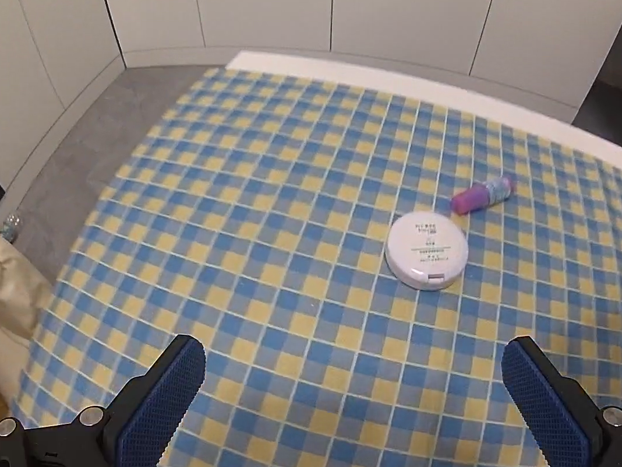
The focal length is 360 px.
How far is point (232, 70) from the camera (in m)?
0.367
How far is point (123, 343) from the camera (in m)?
0.197
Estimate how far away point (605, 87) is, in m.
1.382
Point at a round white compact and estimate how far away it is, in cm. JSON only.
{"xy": [426, 250], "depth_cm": 23.4}
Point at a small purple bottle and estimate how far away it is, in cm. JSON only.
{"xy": [483, 195], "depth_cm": 26.5}
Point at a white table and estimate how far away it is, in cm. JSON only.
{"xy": [262, 60], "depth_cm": 38.0}
